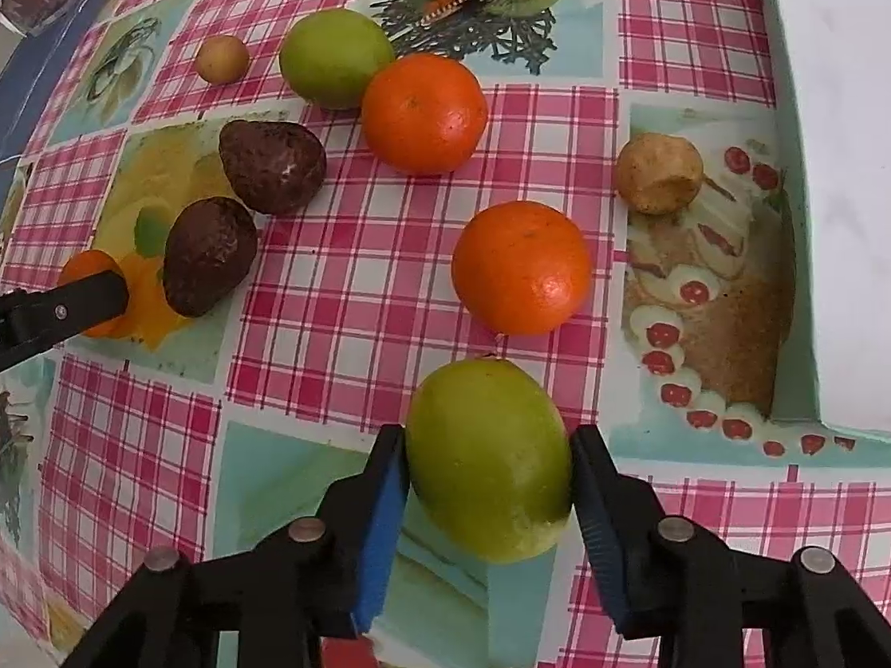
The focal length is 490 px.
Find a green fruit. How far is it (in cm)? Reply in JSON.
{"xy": [488, 457], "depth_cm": 9.6}
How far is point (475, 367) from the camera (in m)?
0.11
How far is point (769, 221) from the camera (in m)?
0.13
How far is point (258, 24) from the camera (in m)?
0.20
